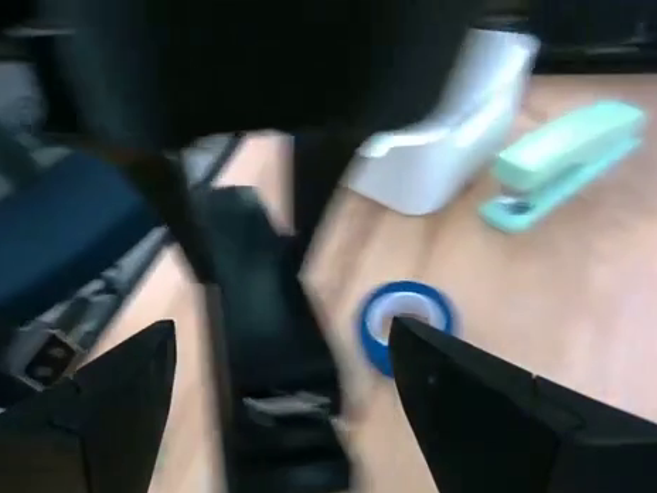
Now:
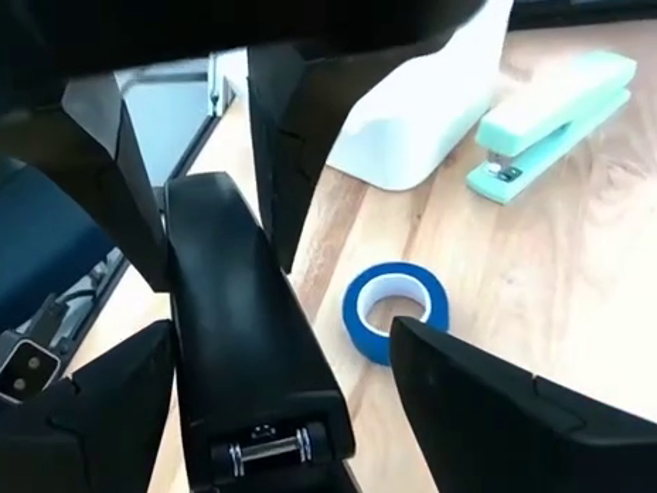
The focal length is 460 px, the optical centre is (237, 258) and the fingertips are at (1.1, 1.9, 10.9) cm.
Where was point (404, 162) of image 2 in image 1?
[422, 189]
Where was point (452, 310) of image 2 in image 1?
[462, 328]
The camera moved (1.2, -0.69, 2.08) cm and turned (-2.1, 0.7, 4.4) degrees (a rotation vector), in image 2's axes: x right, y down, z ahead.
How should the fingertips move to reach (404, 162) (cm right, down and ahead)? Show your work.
In image 1: (422, 189)
Lens distortion: small
With the camera's turn undone = (422, 189) rotated by (2.1, -0.7, -4.4) degrees = (410, 158)
Shift in x = 410 - 404 = 6 px, too small to triangulate
Estimated depth ~ 32.8 cm
Right of the camera = (x - centre x) * depth / focal length = (404 - 237) * 32.8 / 460 = 11.9 cm
Down from the camera = (y - centre y) * depth / focal length = (162 - 258) * 32.8 / 460 = -6.8 cm
From the fingertips = (right, down, depth) - fingertips = (11.9, -6.8, 32.8) - (1.1, 1.9, 10.9) = (10.8, -8.7, 21.9) cm
Would closing now pinch that exact spot? no
